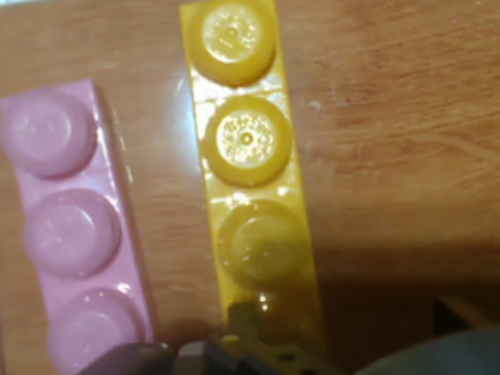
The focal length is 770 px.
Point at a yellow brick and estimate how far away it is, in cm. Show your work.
Pixel: (230, 23)
Edge pixels: (204, 183), (299, 169)
Apparent size = sqrt((299 - 204)^2 + (183 - 169)^2) = 96 px
Actual size: about 3.0 cm
Distance = focal length * actual size / apparent size = 770 * 3.0 / 96 = 24.1 cm
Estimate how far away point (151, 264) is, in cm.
26.2
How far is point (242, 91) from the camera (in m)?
0.24
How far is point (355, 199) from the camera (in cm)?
26.1
